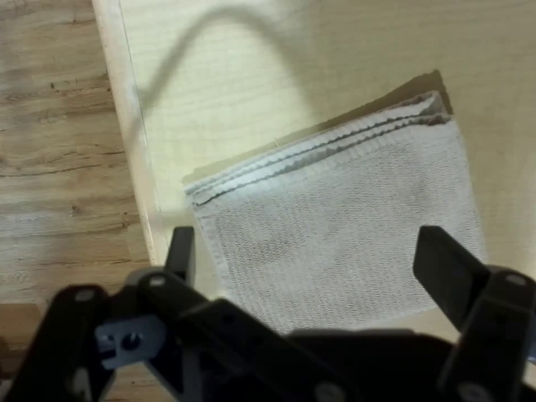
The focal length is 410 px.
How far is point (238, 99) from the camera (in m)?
0.313
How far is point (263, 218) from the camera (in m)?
0.338
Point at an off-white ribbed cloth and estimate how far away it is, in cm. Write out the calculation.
Location: (314, 213)
Edge pixels: (218, 277), (470, 184)
Span in the image = sqrt((470 - 218)**2 + (277 - 184)**2) = 269 px
Actual span ~ 21.3 cm
Distance = focal length * actual span / span in the image = 410 * 21.3 / 269 = 32.5 cm
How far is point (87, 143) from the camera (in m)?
1.159
